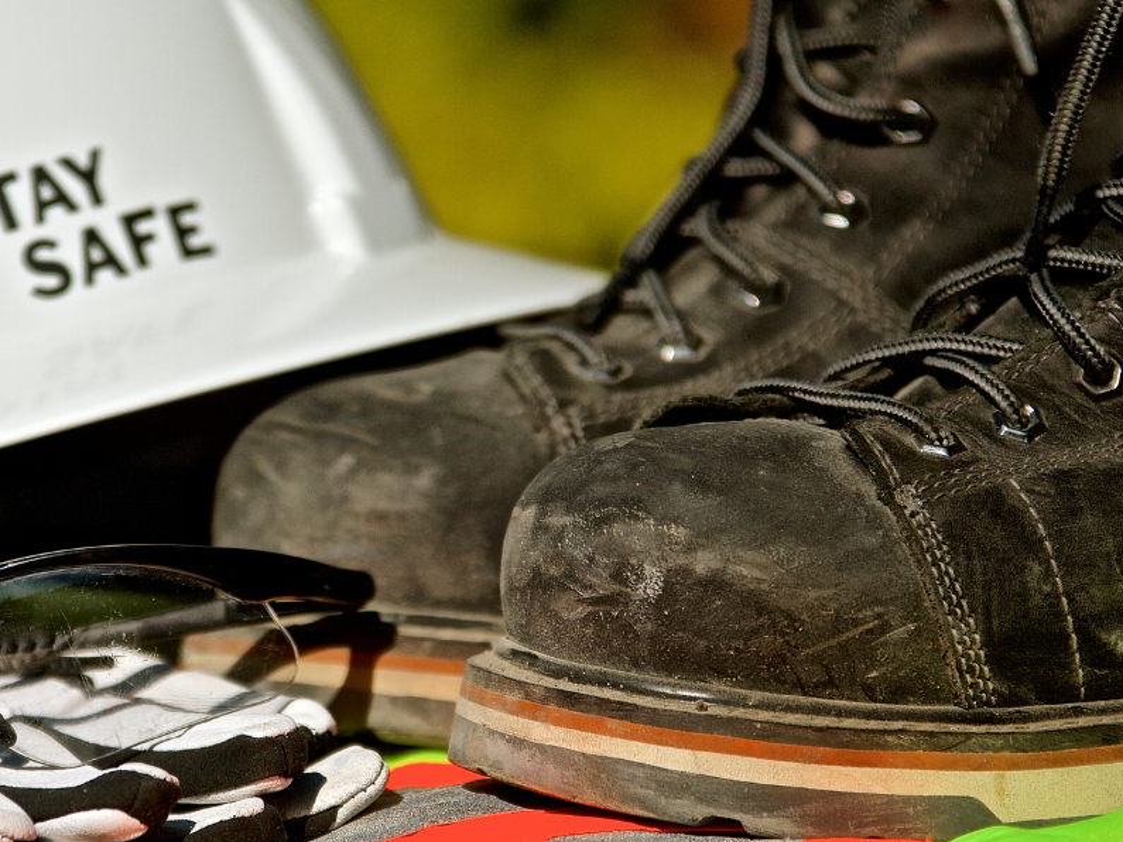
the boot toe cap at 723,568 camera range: 13.8 inches
